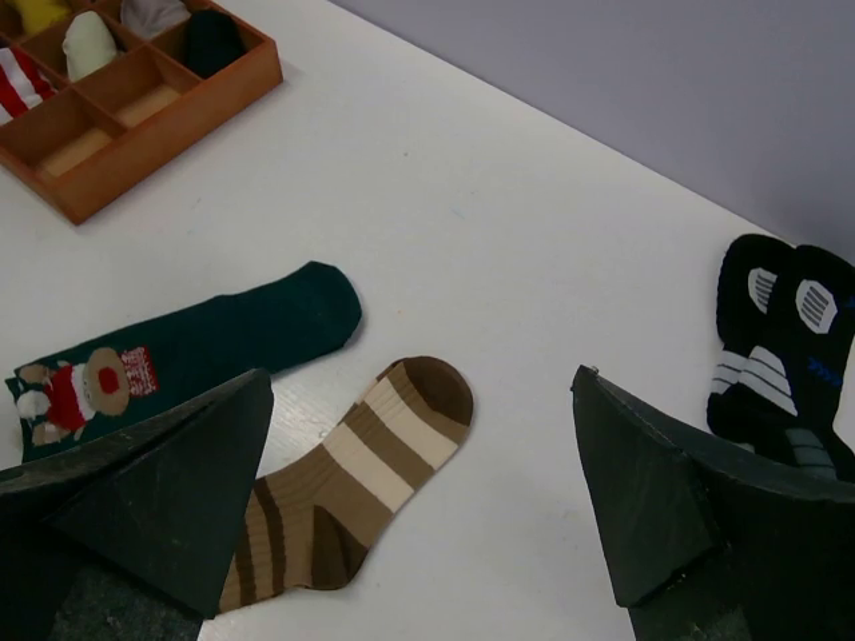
- From the camera's perspective, if the gripper moves sideways to knock the brown striped sock seen at (318, 513) aside, is the gripper side closest to the brown striped sock seen at (318, 513) its right or left?
- left
- After rotating this photo by 360 degrees, is the brown striped sock seen at (318, 513) to the left or right of the dark green sock seen at (114, 381)?
- right
